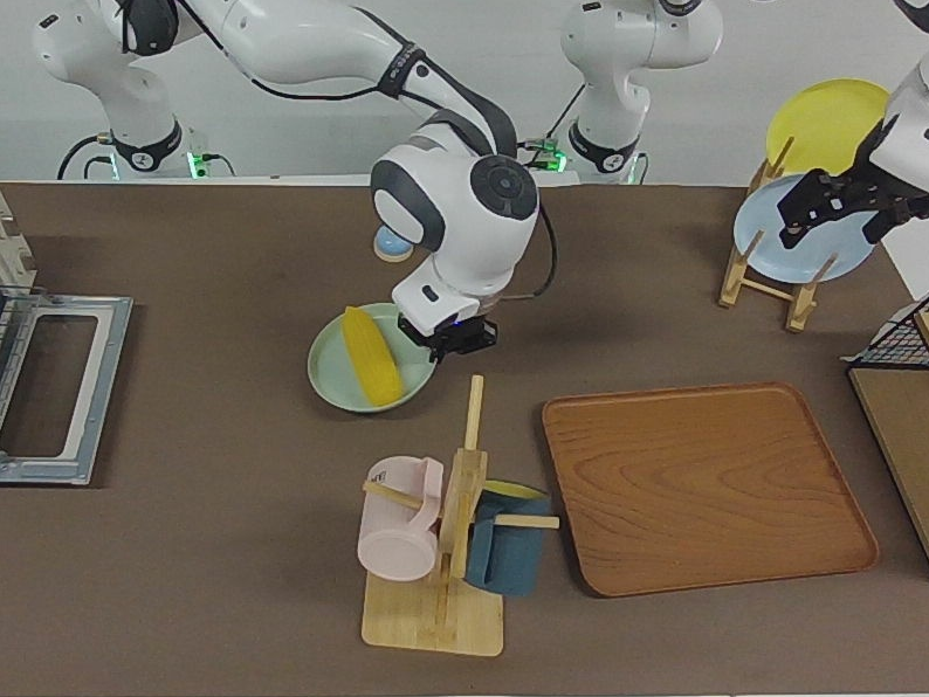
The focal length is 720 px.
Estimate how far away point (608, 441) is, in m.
0.96
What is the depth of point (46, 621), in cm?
82.4
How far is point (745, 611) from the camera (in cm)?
84.1
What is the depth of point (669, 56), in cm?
113.5
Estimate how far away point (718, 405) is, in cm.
99.5
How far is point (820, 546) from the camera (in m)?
0.89
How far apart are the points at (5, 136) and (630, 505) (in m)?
1.77
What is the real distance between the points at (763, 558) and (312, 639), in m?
0.55
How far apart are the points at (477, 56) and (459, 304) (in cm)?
118.8
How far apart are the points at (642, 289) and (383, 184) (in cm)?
57.2
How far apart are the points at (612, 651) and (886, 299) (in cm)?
73.1
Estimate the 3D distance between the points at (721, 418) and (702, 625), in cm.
28.6
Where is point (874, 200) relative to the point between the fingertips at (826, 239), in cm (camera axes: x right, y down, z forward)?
-1.2, -2.5, -9.0
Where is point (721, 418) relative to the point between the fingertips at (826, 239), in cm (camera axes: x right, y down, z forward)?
-0.2, 21.8, 22.6
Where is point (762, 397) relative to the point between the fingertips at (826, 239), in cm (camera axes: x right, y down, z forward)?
6.6, 19.2, 24.8
